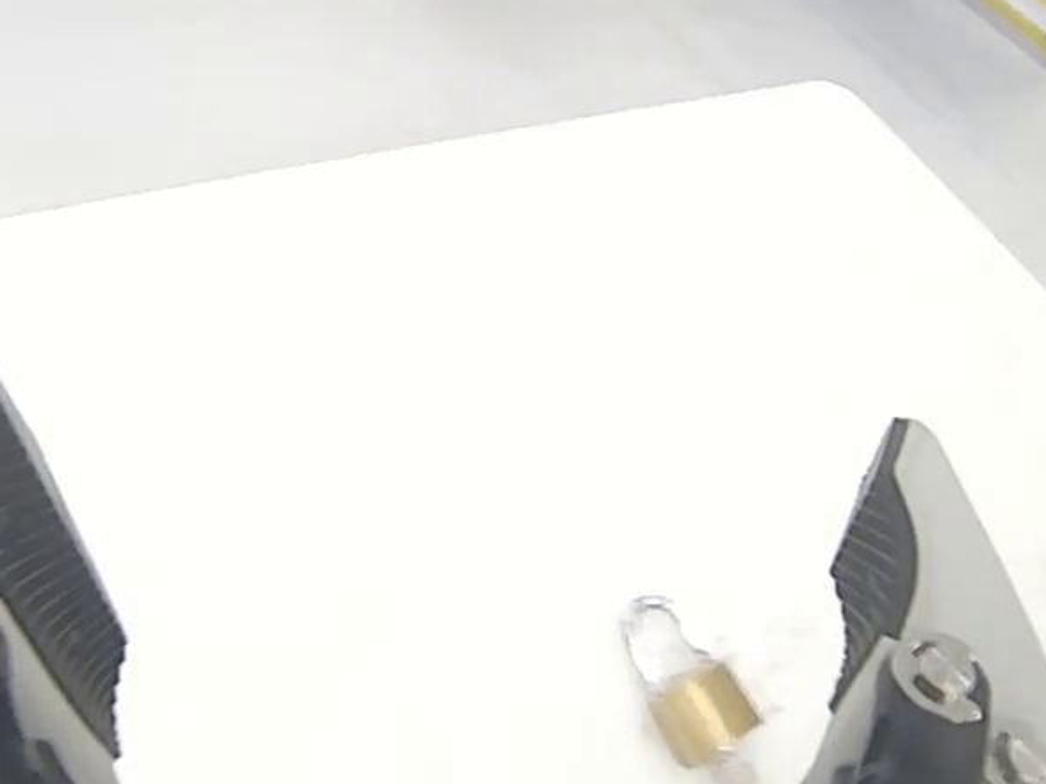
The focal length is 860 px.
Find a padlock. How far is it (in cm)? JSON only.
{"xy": [702, 711], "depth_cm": 38.2}
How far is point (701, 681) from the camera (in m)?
0.391
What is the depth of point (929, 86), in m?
2.401
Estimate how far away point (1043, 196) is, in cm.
222.9
